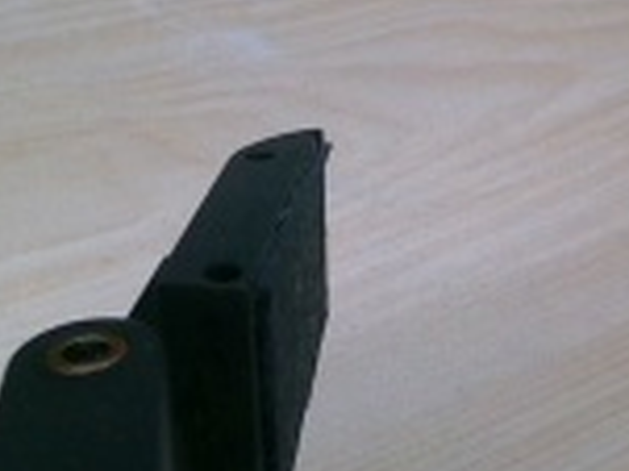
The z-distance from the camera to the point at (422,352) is 20.2 centimeters.
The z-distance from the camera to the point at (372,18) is 25.6 centimeters.
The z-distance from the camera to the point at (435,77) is 24.6 centimeters.
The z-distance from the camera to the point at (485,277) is 21.4 centimeters.
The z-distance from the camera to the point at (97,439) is 6.8 centimeters.
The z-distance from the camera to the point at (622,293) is 21.5 centimeters.
